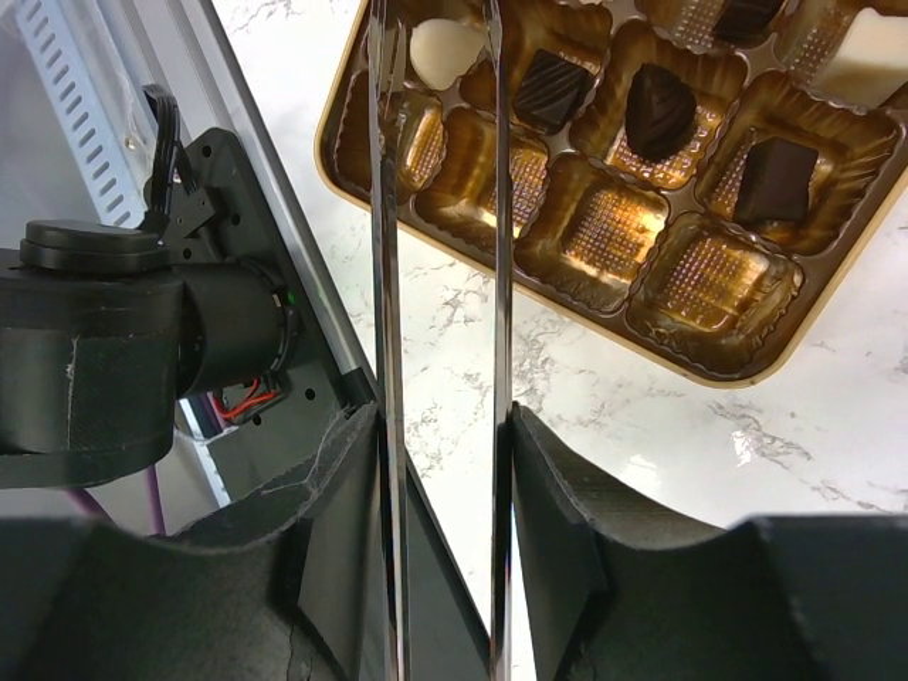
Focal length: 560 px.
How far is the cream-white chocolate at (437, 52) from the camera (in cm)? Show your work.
Physical size: about 2.4 cm
Opposite edges: (417, 73), (464, 26)
Size in the image = sqrt((464 - 417)^2 + (73 - 26)^2) = 66 px
Depth = focal length * physical size / size in the image = 560 * 2.4 / 66 = 20.4 cm
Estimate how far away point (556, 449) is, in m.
0.110
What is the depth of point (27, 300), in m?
0.162
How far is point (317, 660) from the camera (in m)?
0.076
